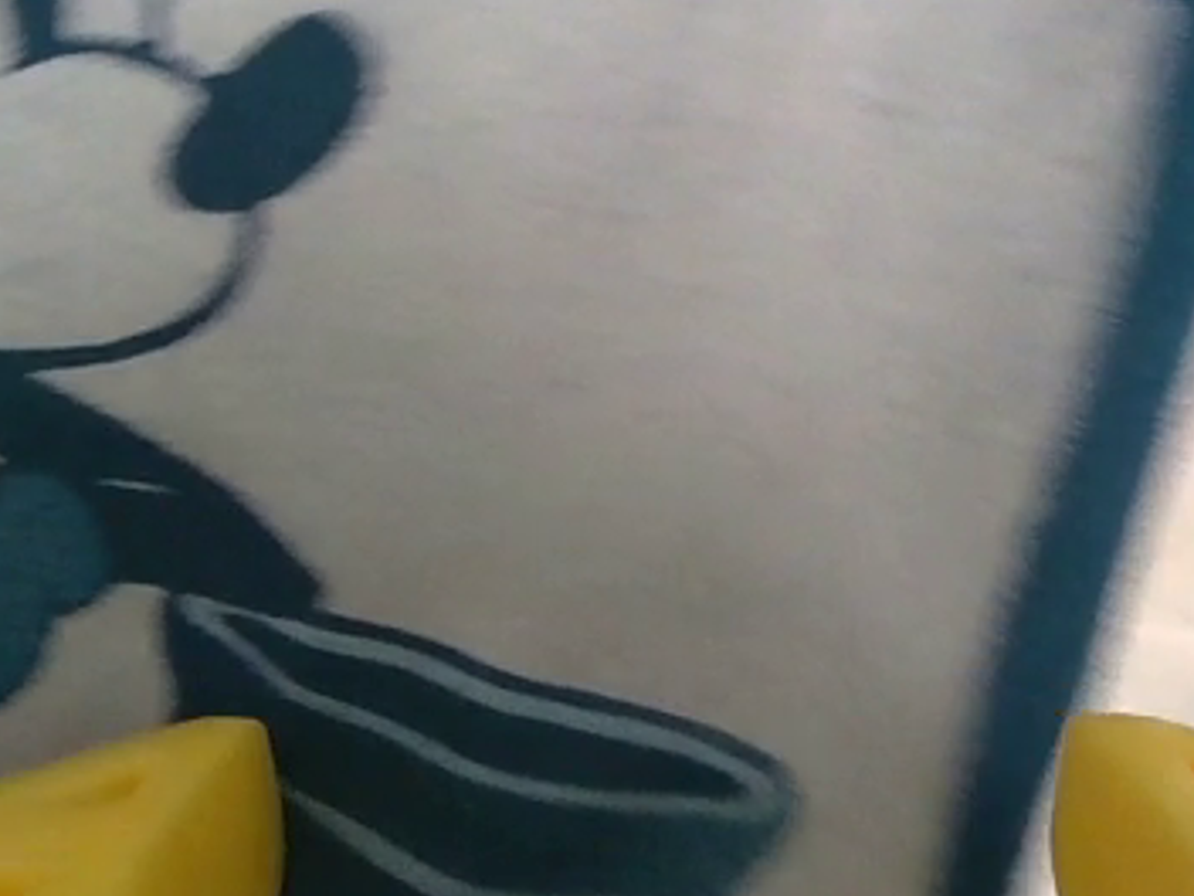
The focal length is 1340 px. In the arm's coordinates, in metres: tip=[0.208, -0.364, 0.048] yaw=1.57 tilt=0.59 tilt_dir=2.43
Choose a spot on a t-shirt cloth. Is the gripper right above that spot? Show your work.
T-shirt cloth: at (429, 96)
Going straight down, the gripper lands at: (538, 677)
Gap right in the image ≈ -0.009 m
Gap up in the image ≈ 0.051 m
Image right, in the arm's axes = (cos(yaw), sin(yaw)) = (cos(1.57), sin(1.57)) = (0.001, 1.000)
Image up, in the arm's axes = (-sin(yaw), cos(yaw)) = (-1.000, 0.001)
Move = gap right × image right + gap up × image up = -0.009 × (0.001, 1.000) + 0.051 × (-1.000, 0.001) = (-0.051, -0.009) m
New position = tip + move = (0.208, -0.364) + (-0.051, -0.009) = (0.157, -0.373) m
Length of the move = √((-0.051)² + (-0.009)²) = 0.052 m
Lined up (within 0.02 m)? 0.052 ≥ 0.02, so no
